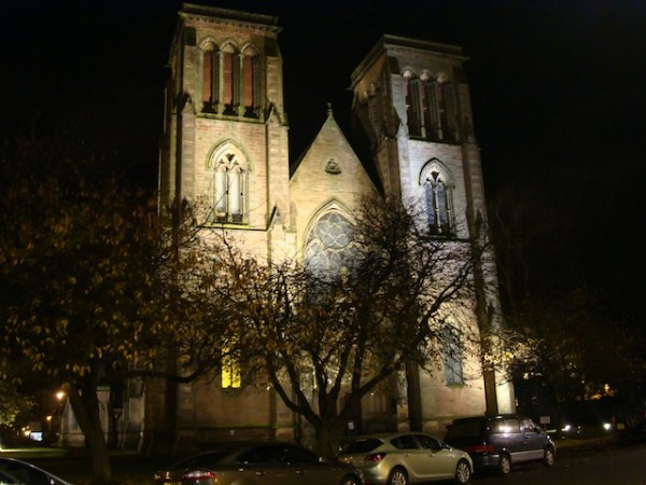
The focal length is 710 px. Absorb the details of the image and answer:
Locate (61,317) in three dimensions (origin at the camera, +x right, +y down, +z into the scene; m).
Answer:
(-5.27, 1.51, 14.28)

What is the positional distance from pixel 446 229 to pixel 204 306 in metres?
19.4

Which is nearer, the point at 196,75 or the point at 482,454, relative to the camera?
the point at 482,454

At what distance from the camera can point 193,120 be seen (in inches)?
1335

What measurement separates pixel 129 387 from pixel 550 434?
22475 millimetres

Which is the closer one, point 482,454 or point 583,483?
point 583,483

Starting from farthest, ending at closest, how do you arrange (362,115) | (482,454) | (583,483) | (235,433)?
1. (362,115)
2. (235,433)
3. (482,454)
4. (583,483)

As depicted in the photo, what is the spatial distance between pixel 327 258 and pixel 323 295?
13.0 meters

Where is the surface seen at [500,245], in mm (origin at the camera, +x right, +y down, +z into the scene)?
(10051, 153, 40188)

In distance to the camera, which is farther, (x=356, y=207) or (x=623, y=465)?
(x=356, y=207)

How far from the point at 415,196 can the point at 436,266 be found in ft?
33.9

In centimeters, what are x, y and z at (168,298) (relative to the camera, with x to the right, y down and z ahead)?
(-391, 140, 1792)

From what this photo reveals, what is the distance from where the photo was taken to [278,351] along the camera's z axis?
18.9 m

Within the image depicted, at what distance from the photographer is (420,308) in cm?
2238

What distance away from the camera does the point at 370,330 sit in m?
20.6

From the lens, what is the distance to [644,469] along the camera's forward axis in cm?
1814

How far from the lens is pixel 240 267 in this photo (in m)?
18.4

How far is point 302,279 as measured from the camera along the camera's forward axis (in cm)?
2161

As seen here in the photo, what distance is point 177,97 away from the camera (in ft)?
115

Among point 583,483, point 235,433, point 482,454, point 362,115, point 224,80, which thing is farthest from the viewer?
point 362,115

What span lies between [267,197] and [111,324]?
19905mm

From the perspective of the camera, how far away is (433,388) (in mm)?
34312

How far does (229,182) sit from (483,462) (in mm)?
19431
